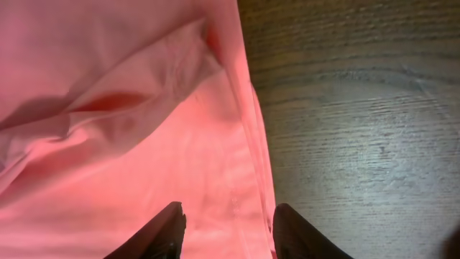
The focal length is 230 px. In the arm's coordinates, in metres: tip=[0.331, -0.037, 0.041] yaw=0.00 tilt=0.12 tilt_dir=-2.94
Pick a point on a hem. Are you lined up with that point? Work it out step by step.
Hem: at (249, 165)
Where the gripper would land: (238, 150)
Gap right in the image ≈ 0.006 m
Gap up in the image ≈ -0.010 m
Image right, in the arm's axes = (cos(yaw), sin(yaw)) = (cos(0.00), sin(0.00)) = (1.000, 0.000)
Image up, in the arm's axes = (-sin(yaw), cos(yaw)) = (0.000, 1.000)
Move = gap right * image right + gap up * image up = 0.006 * (1.000, 0.000) + (-0.010) * (0.000, 1.000) = (0.006, -0.010) m
New position = tip + move = (0.331, -0.037) + (0.006, -0.010) = (0.337, -0.047) m
Length of the move = sqrt(0.006^2 + (-0.010)^2) = 0.012 m
Lined up (within 0.02 m)? 0.012 < 0.02, so yes
